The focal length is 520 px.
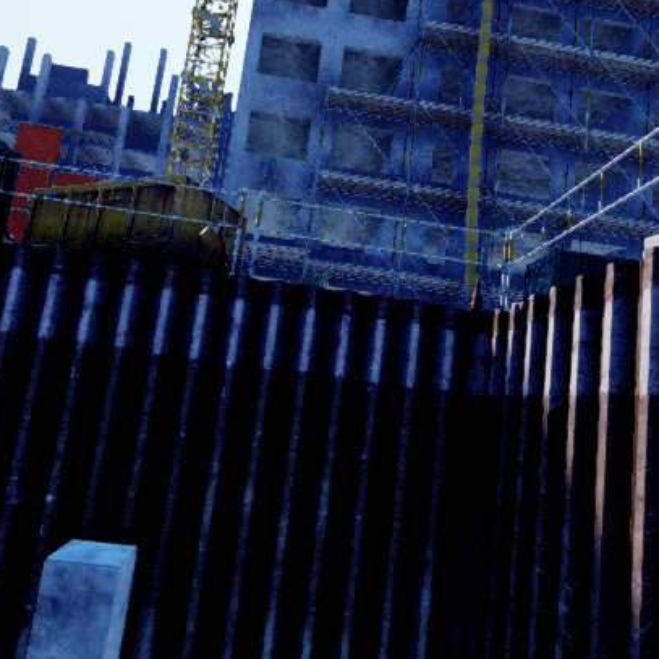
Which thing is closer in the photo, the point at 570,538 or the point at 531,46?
the point at 570,538

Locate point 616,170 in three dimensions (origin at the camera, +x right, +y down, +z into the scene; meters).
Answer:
(14.26, -7.93, 26.28)

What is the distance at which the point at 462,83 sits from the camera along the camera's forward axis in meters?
25.9

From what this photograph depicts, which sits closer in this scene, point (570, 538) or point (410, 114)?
point (570, 538)

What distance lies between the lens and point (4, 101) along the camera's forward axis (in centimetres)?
4938

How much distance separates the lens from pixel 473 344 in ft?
24.6

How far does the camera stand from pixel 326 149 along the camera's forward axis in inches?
963

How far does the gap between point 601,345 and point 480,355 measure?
7.66ft

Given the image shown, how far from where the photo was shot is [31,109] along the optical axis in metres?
47.3

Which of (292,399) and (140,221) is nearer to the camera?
(292,399)

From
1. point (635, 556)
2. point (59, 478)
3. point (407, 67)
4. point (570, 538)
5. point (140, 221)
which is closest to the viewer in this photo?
point (635, 556)

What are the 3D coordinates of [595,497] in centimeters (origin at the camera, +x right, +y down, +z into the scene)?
(249, 158, 494)

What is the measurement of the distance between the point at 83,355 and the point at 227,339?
6.27 feet

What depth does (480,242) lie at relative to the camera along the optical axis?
80.0ft

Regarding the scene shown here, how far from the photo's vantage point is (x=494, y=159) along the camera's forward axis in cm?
2535

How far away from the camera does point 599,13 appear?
89.0ft

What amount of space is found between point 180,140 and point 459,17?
66.3 feet

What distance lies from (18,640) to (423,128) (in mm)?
24668

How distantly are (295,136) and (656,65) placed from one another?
17628 mm

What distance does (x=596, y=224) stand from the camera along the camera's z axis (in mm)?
24600

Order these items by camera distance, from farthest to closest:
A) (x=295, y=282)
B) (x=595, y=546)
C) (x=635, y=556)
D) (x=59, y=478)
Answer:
(x=295, y=282) > (x=59, y=478) > (x=595, y=546) > (x=635, y=556)

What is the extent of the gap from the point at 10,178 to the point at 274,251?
11.7m

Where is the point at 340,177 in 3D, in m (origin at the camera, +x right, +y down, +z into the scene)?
(0.46, -6.61, 22.50)
